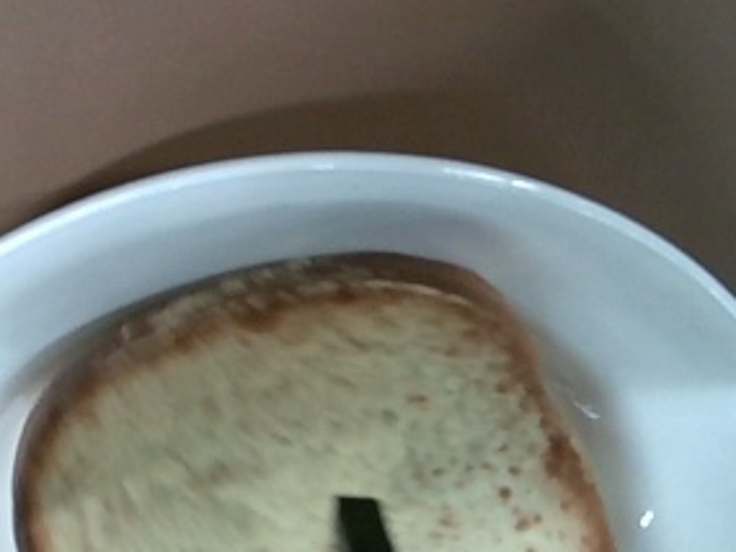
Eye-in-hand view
[request] What's the range from the camera to the round white plate at (688, 364)? Reply in plain English.
[reply] Depth: 208 mm.
[request] Measured from the camera, is pixel (277, 230) farther than pixel (703, 537)?
[reply] No
[request] Would you say pixel (628, 132) lies more than 400 mm from where the camera is?
[reply] No
[request] If you stretched a string from pixel (628, 132) straight to pixel (316, 421), how long would it be? Reply in plain English.
[reply] Straight line: 91 mm.
